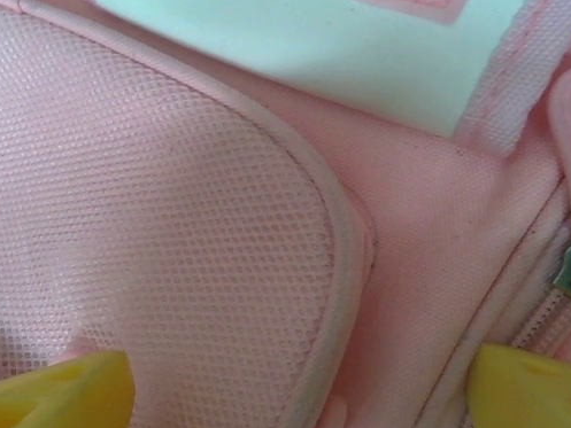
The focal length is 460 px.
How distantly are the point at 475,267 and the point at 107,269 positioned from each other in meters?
0.079

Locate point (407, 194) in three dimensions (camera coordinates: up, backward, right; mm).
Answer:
(4, -97, 26)

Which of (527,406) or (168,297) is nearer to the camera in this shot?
(527,406)

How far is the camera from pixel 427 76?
8.9cm

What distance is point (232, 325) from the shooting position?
92 millimetres

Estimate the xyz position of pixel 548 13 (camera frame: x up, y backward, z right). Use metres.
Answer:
(0.036, -0.080, 0.047)

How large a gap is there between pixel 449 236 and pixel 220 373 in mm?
55

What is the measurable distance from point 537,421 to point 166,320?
0.070 m

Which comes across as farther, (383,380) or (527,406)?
(383,380)

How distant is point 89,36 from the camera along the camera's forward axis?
109 millimetres

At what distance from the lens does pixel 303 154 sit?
0.310 feet

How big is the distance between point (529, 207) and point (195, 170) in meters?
0.069

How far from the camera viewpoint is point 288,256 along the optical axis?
92 millimetres

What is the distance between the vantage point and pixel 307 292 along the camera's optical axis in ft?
0.294

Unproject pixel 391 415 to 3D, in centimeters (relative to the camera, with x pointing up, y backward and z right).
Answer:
(-4.4, -9.8, 2.3)

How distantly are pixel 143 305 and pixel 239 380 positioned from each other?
2.7 centimetres

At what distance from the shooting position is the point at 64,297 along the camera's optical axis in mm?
105

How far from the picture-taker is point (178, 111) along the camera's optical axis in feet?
0.332

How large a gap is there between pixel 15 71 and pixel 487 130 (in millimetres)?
113

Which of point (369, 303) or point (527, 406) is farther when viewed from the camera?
point (369, 303)

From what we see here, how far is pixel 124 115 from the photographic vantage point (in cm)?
10.4
